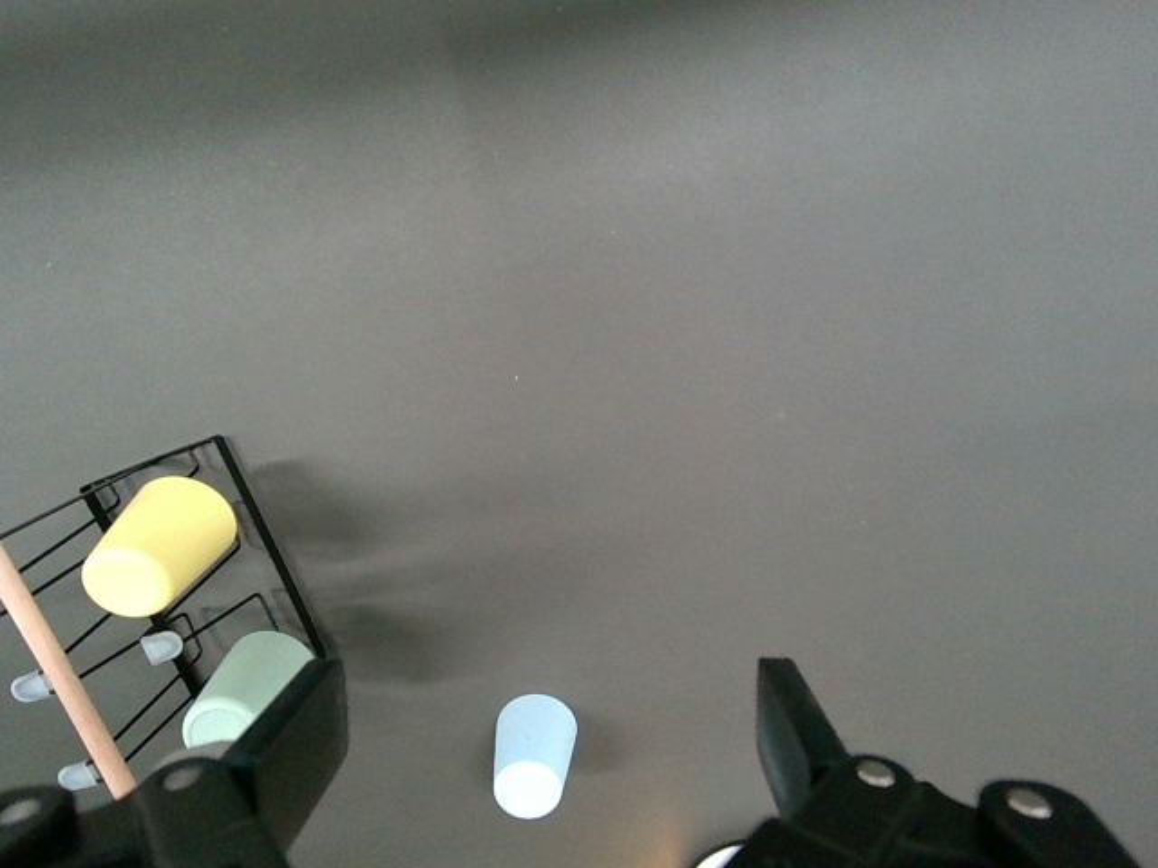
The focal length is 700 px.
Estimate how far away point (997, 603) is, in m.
0.628
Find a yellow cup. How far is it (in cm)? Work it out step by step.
Location: (174, 528)
Edge pixels: (121, 512), (193, 583)
Size in the image = sqrt((193 - 121)^2 + (583 - 512)^2) = 101 px
Real size: about 7.2 cm
Distance = focal length * real size / size in the image = 700 * 7.2 / 101 = 49.9 cm
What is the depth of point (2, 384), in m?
0.588
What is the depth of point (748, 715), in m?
0.662
